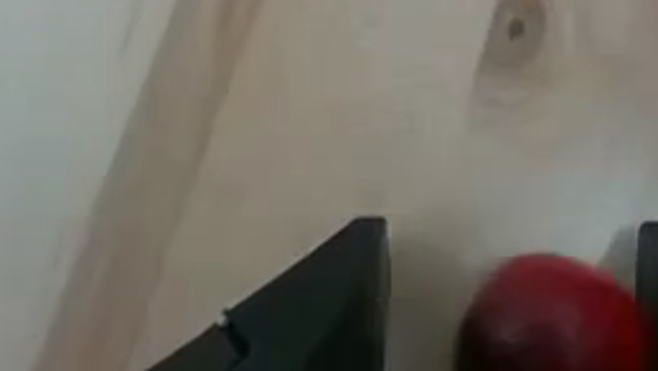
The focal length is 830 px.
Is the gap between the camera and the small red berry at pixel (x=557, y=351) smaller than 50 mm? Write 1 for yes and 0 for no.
0

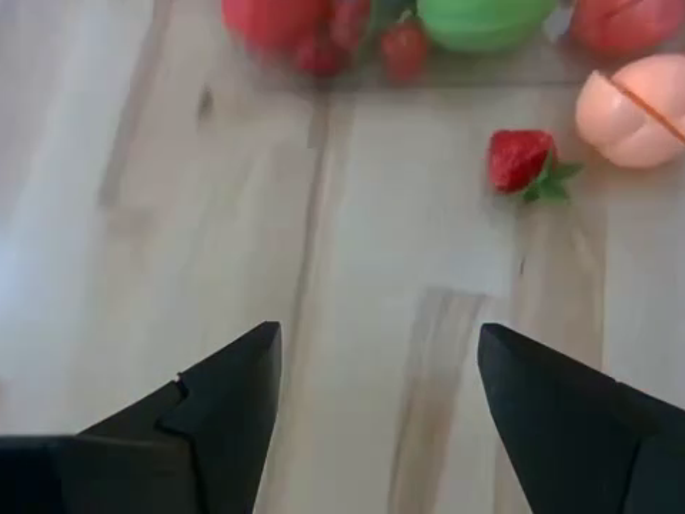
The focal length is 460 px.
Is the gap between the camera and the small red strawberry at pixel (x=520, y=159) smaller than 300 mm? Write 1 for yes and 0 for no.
1

